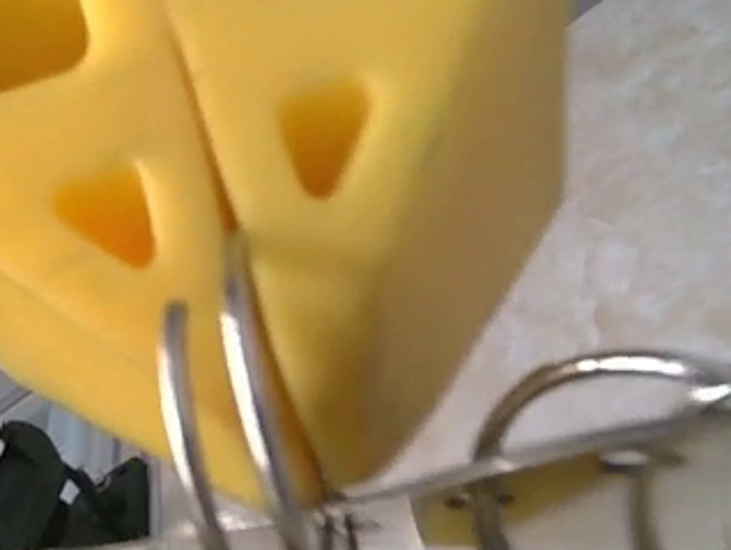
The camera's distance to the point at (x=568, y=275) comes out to 529 mm.
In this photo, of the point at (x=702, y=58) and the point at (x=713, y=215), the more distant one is the point at (x=702, y=58).
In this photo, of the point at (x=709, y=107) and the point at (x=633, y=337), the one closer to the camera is the point at (x=633, y=337).
